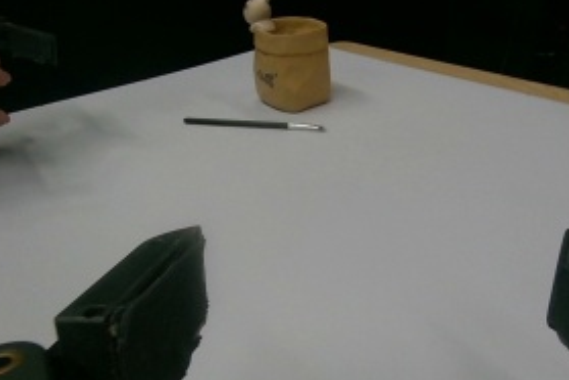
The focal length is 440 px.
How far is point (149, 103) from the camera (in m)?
0.505
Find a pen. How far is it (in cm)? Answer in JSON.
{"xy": [264, 125], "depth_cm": 42.5}
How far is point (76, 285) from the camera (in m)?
0.260
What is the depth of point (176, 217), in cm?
31.1
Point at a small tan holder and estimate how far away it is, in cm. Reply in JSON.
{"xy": [290, 54], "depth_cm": 41.7}
